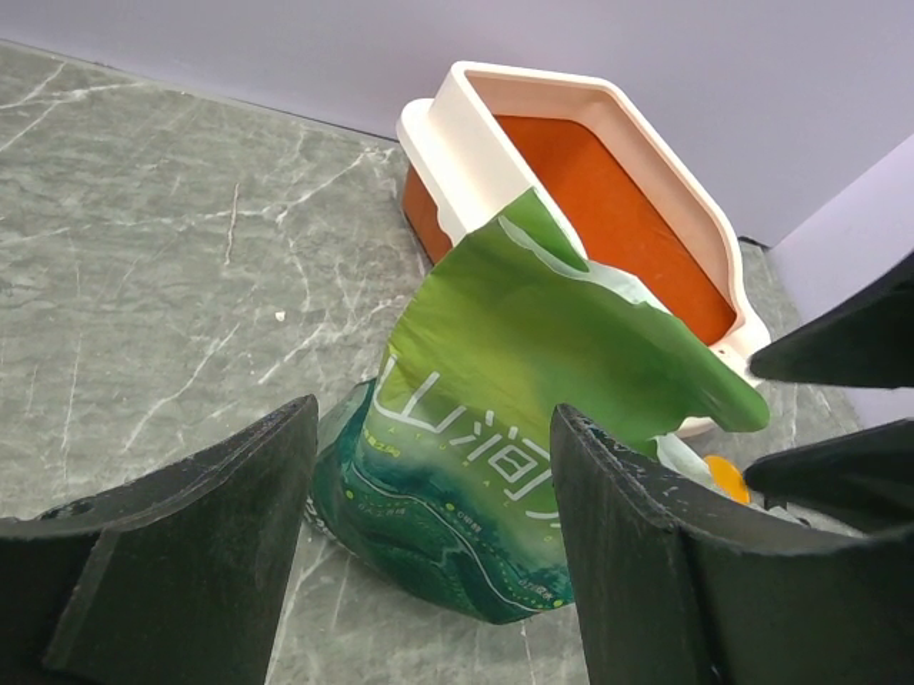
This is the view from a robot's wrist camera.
For the fingertips to be even with the crinkly green plastic bag at <433, 477>, the arm must advance 4.6 cm.
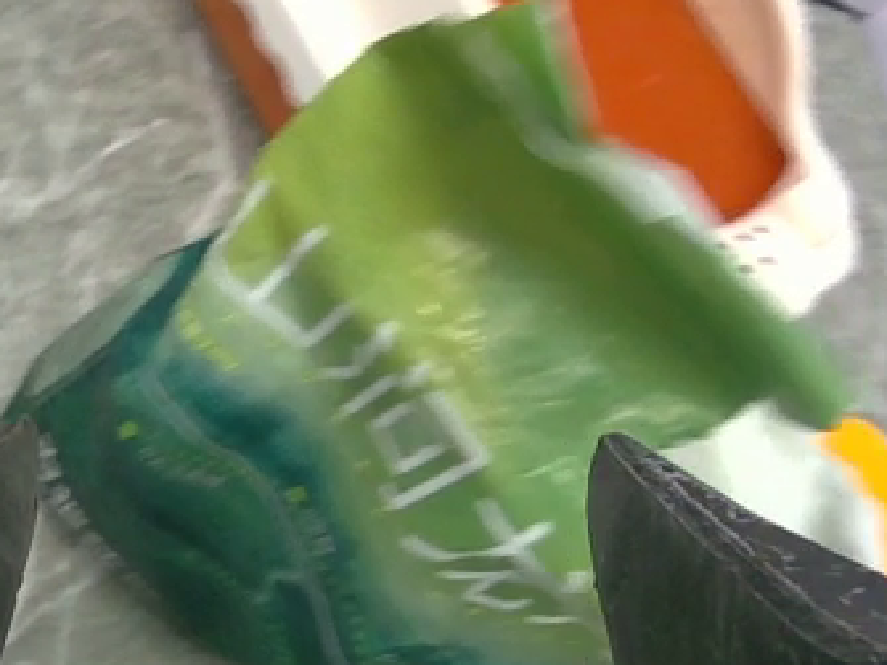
For the fingertips to be even with the crinkly green plastic bag at <329, 425>, the arm must advance 8.3 cm.
